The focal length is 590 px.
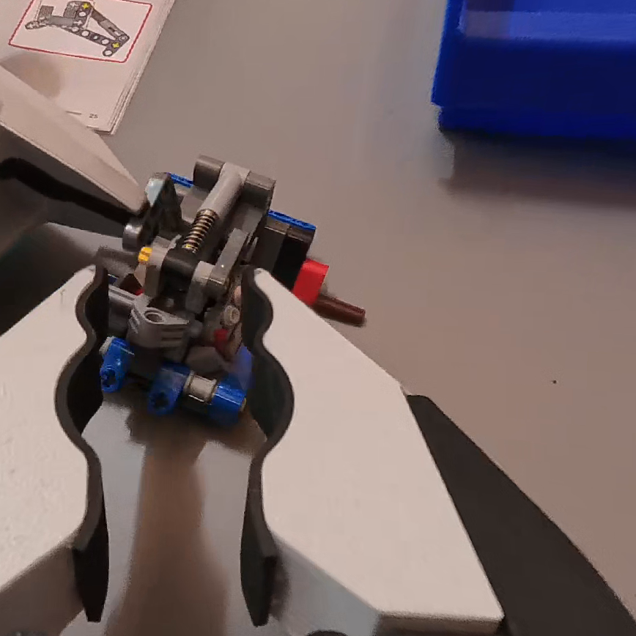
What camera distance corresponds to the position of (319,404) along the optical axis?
9.3cm

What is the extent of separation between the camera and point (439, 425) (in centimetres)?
9.4

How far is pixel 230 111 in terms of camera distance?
0.25m

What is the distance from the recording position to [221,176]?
0.16m

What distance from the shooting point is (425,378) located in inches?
7.46

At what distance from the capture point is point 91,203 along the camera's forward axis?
0.15 meters

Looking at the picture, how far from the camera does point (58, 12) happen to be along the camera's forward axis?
0.27 metres

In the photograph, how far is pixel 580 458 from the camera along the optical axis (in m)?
0.18
